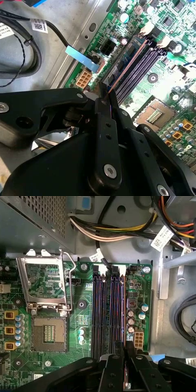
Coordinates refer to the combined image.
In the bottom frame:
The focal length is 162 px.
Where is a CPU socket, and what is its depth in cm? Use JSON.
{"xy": [49, 335], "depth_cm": 19.1}
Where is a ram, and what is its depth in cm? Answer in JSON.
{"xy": [124, 314], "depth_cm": 18.1}
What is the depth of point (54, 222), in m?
0.13
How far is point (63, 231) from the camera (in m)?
0.15
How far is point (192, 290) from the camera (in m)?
0.20
